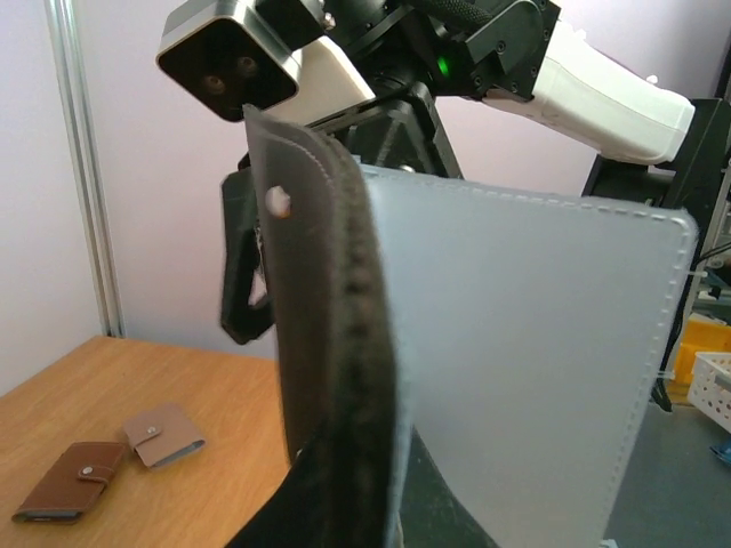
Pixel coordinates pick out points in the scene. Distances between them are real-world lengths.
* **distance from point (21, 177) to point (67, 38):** 23.8 centimeters
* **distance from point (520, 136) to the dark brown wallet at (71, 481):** 73.8 centimeters
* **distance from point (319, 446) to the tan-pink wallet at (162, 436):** 61.2 centimeters
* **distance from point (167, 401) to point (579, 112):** 67.3 centimeters
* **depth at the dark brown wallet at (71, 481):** 51.9 centimeters
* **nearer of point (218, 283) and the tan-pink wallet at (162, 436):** the tan-pink wallet at (162, 436)
